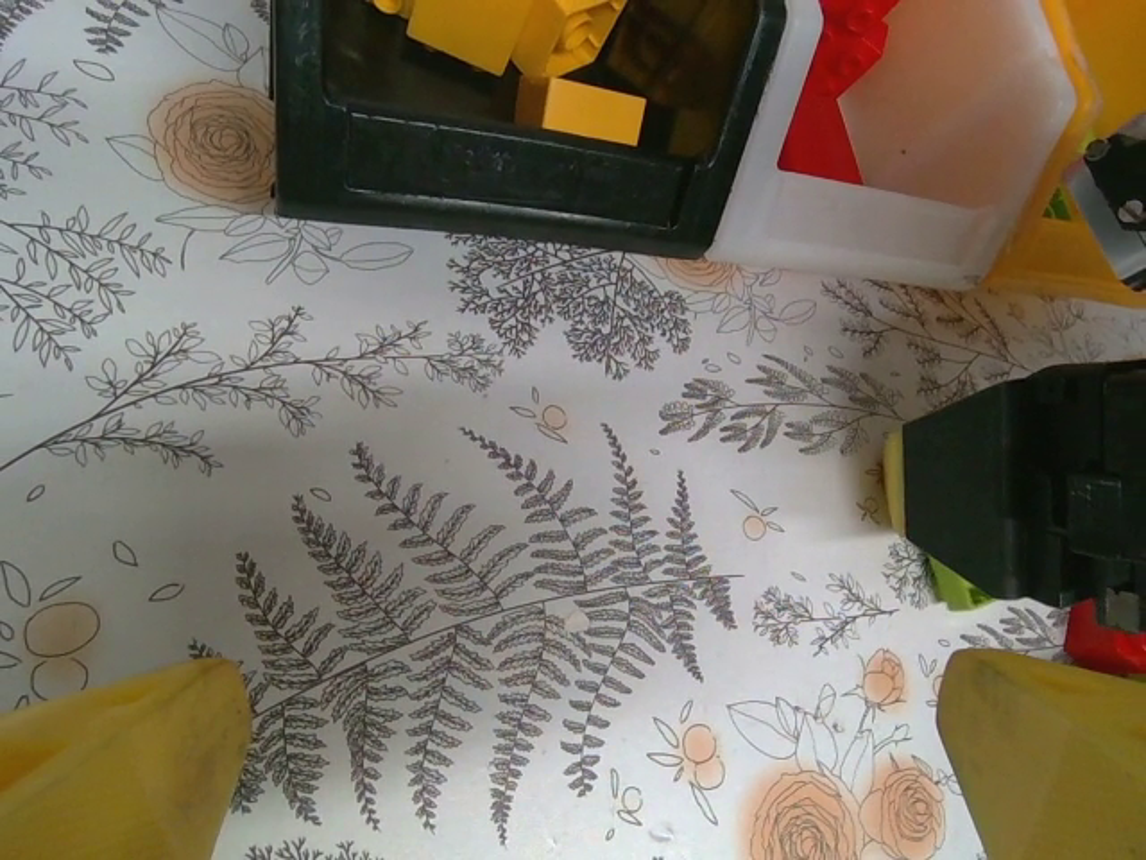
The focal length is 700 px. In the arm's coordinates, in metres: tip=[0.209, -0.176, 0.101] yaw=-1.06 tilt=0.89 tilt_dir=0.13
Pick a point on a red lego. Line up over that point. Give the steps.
Red lego: at (1103, 649)
Going straight down, the gripper lands at: (437, 689)
Error right in the image ≈ 0.239 m
Error up in the image ≈ 0.011 m
Image right, in the arm's axes = (cos(yaw), sin(yaw)) = (cos(-1.06), sin(-1.06)) = (0.489, -0.872)
Image up, in the arm's axes = (-sin(yaw), cos(yaw)) = (0.872, 0.489)
Move = error right · image right + error up · image up = 0.239 · (0.489, -0.872) + 0.011 · (0.872, 0.489) = (0.126, -0.203) m
New position = tip + move = (0.209, -0.176) + (0.126, -0.203) = (0.335, -0.379) m
Length of the move = √(0.126² + (-0.203)²) = 0.239 m
Lined up before moving (within 0.02 m)? 0.239 ≥ 0.02, so no
